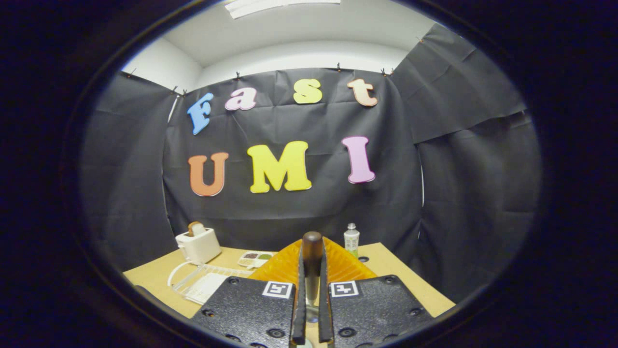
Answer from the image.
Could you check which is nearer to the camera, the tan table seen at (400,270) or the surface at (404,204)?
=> the tan table seen at (400,270)
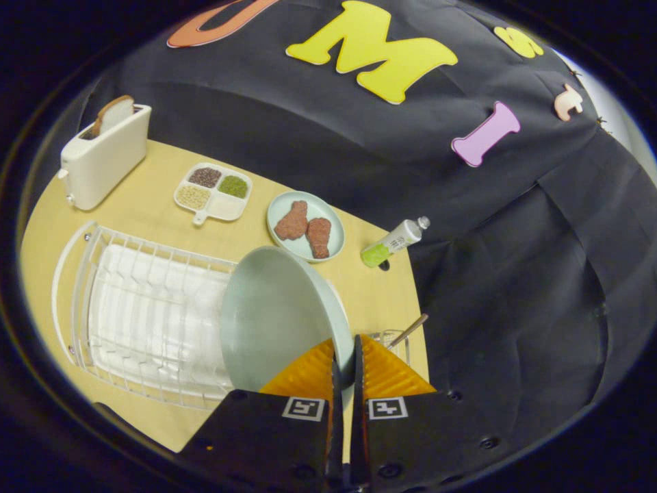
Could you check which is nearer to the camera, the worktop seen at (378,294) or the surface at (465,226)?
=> the worktop seen at (378,294)
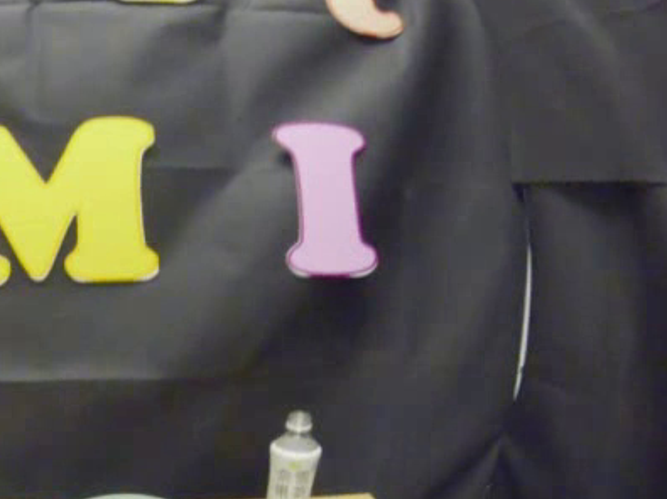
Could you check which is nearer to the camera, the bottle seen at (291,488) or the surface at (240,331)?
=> the bottle seen at (291,488)
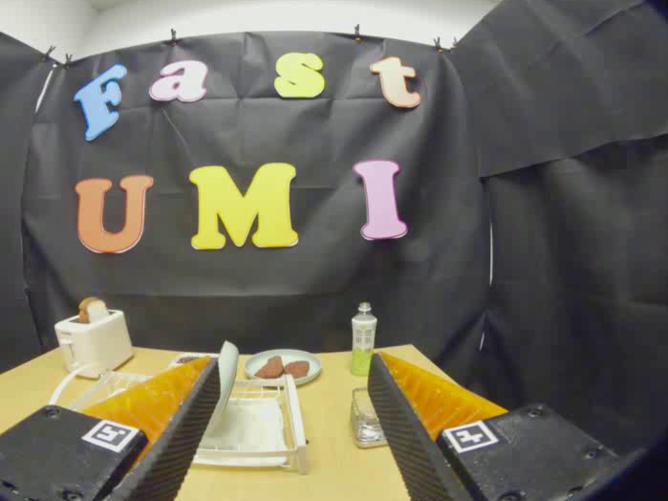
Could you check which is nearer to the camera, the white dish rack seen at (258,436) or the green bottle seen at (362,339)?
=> the white dish rack
